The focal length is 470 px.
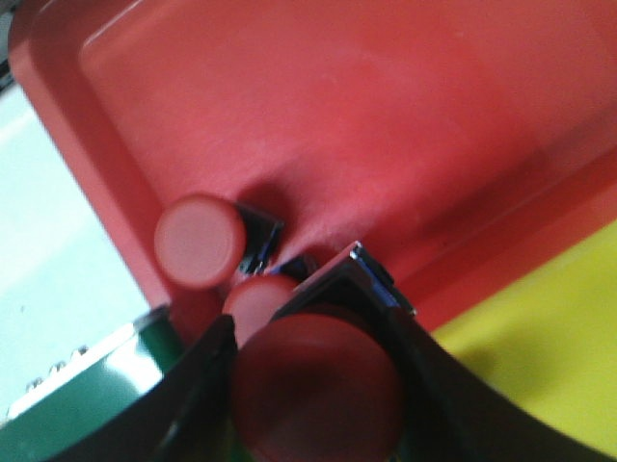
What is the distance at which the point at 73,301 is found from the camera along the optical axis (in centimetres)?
28.7

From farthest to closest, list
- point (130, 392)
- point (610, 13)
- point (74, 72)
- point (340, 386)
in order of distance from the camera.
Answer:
point (74, 72) → point (610, 13) → point (130, 392) → point (340, 386)

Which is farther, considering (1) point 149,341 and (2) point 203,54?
(2) point 203,54

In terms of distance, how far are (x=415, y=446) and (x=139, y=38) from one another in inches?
10.61

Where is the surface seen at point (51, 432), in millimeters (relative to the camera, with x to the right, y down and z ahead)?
(-110, 92, 207)

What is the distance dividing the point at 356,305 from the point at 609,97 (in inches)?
7.52

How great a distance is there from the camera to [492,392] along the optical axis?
0.077 meters

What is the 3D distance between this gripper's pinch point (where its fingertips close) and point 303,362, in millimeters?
28

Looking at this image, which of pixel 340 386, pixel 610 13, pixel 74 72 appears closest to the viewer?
pixel 340 386

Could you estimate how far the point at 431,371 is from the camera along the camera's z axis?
84mm

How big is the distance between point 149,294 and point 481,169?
183mm

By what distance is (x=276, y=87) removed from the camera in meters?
0.265

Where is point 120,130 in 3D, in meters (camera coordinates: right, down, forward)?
(-0.109, -0.053, 0.281)

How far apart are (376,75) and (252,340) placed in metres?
0.196

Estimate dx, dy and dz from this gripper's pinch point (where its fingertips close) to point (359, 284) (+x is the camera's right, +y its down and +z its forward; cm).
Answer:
(1.2, -1.4, 1.5)

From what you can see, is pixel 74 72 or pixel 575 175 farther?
pixel 74 72

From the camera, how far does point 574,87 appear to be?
0.784 ft

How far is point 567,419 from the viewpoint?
24.2 centimetres

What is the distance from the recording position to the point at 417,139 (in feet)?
0.826

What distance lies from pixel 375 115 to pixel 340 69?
0.104 ft

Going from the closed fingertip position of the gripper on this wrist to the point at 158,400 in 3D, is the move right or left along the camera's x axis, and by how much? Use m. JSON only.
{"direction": "left", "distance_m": 0.027}

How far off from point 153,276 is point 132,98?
0.358 ft

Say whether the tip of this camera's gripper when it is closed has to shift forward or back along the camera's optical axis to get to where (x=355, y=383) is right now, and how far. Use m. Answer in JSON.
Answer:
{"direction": "back", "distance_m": 0.028}

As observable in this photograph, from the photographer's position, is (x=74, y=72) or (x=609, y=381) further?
(x=74, y=72)

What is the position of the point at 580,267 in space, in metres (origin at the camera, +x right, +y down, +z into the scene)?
(0.138, 0.024, 0.240)

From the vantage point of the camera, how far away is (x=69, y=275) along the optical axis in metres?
0.288

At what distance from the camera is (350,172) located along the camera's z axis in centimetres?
25.8
